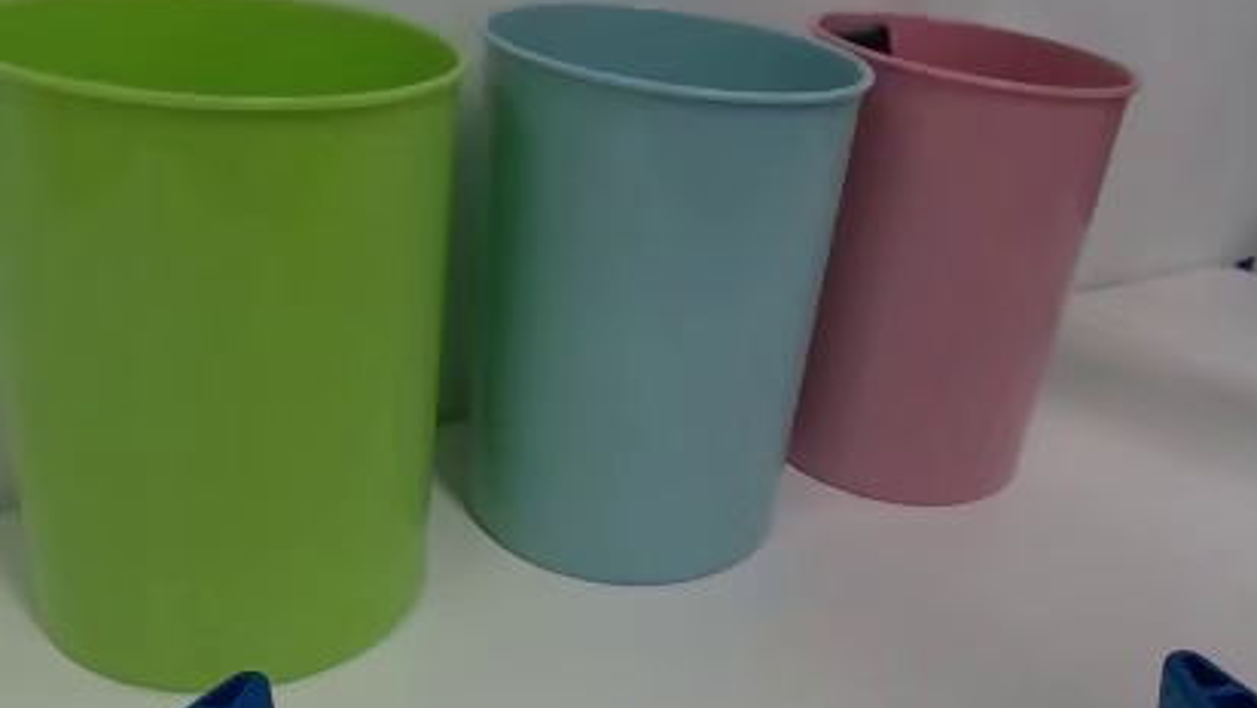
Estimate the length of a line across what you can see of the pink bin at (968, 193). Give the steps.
Real size ≈ 26.0 cm
Edges: (950, 502), (978, 26)
Apparent size = √((978 − 950)² + (502 − 26)²) = 477 px
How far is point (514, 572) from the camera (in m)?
0.52
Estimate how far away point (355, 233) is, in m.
0.38
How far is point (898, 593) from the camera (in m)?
0.54
